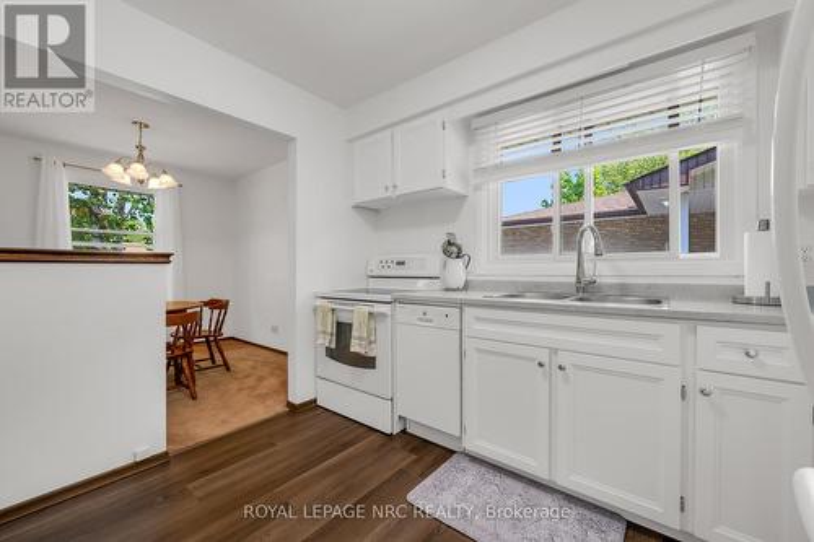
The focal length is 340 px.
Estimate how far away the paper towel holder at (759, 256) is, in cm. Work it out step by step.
Edge pixels: (761, 218), (760, 305)
True size ≈ 35.4 cm
Size in pixels = √((761 − 760)² + (305 − 218)²) = 87 px
Distance = focal length × true size / size in pixels = 340 × 35.4 / 87 = 138.3 cm
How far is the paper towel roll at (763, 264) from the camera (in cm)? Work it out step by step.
Edge pixels: (757, 231), (762, 296)
True size ≈ 27.3 cm
Size in pixels = √((762 − 757)² + (296 − 231)²) = 65 px
Distance = focal length × true size / size in pixels = 340 × 27.3 / 65 = 142.8 cm
